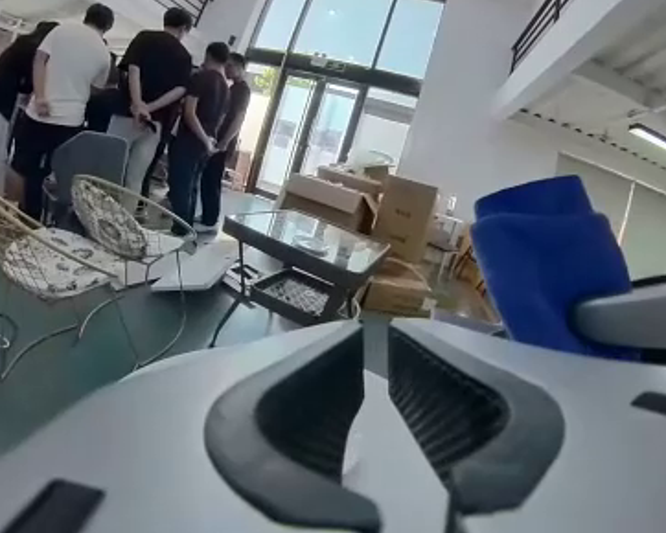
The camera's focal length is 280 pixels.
Q1. Figure out the depth difference between pixel x=234, y=173 and the closer pixel x=631, y=129
A1. ~3.31 m

Q2. Which one is closer up, pixel x=501, y=170 or pixel x=129, y=254?
A2. pixel x=129, y=254

Q3. How far is pixel x=249, y=70 away from pixel x=631, y=129?
A3. ~6.09 m

